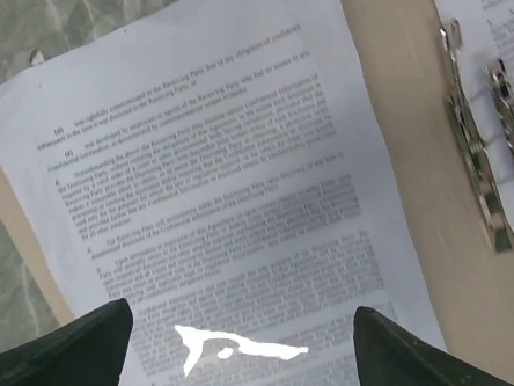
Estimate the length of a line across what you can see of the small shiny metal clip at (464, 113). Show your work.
Real size ≈ 13.0 cm
Edges: (442, 27), (501, 250)
Size in the image = √((501 − 442)² + (250 − 27)²) = 231 px
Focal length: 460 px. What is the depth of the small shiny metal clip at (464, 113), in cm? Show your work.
Distance from the camera = focal length × real size / size in the image = 460 × 13.0 / 231 = 25.9 cm
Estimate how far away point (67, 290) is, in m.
0.278
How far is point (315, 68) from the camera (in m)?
0.247
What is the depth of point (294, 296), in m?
0.276
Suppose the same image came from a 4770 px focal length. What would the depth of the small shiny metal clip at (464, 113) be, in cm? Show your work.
Distance from the camera = focal length × real size / size in the image = 4770 × 13.0 / 231 = 268.4 cm
